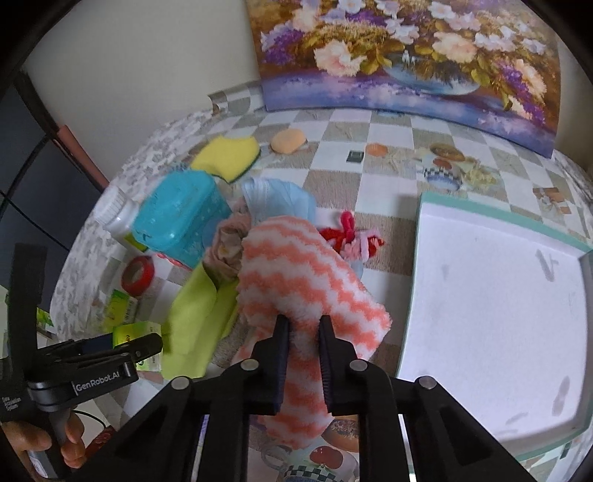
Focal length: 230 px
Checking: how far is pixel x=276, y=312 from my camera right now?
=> 119 millimetres.
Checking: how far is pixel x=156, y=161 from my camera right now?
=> 415 millimetres.
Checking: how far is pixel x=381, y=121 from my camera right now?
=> 294 millimetres.
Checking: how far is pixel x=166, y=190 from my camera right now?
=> 178 millimetres.
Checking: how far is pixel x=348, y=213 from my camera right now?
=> 202 millimetres.
